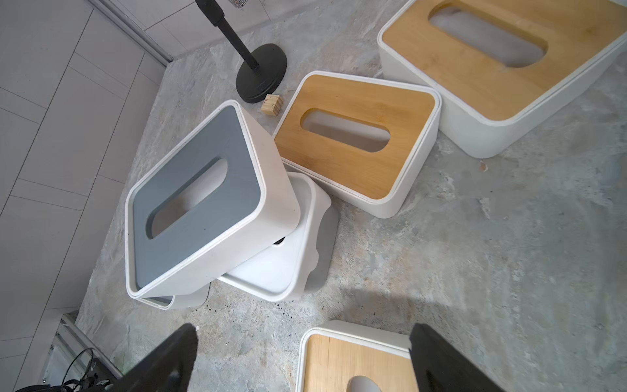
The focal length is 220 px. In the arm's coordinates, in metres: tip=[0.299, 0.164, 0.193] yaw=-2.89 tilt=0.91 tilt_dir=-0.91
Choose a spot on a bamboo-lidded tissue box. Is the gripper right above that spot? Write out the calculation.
Bamboo-lidded tissue box: at (356, 132)
Spot straight below the gripper: (379, 309)
Error right in the picture ≈ 0.002 m
Error up in the picture ≈ 0.188 m
Picture right, in the arm's axes = (cos(yaw), sin(yaw)) = (cos(-2.89), sin(-2.89)) = (-0.969, -0.249)
Picture up, in the arm's axes = (-sin(yaw), cos(yaw)) = (0.249, -0.969)
Move = error right × picture right + error up × picture up = 0.002 × (-0.969, -0.249) + 0.188 × (0.249, -0.969) = (0.045, -0.183) m
Goal = tip + move = (0.299, 0.164) + (0.045, -0.183) = (0.344, -0.019) m
Length of the move = √(0.045² + (-0.183)²) = 0.188 m
Lined up (within 0.02 m)? 0.188 ≥ 0.02, so no
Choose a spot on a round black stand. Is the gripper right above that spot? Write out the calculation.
Round black stand: at (258, 82)
Spot straight below the gripper: (379, 309)
Error right in the picture ≈ -0.181 m
Error up in the picture ≈ 0.374 m
Picture right, in the arm's axes = (cos(yaw), sin(yaw)) = (cos(-2.89), sin(-2.89)) = (-0.969, -0.249)
Picture up, in the arm's axes = (-sin(yaw), cos(yaw)) = (0.249, -0.969)
Move = error right × picture right + error up × picture up = -0.181 × (-0.969, -0.249) + 0.374 × (0.249, -0.969) = (0.269, -0.317) m
Goal = tip + move = (0.299, 0.164) + (0.269, -0.317) = (0.568, -0.153) m
Length of the move = √(0.269² + (-0.317)²) = 0.416 m
Lined up (within 0.02 m)? 0.416 ≥ 0.02, so no
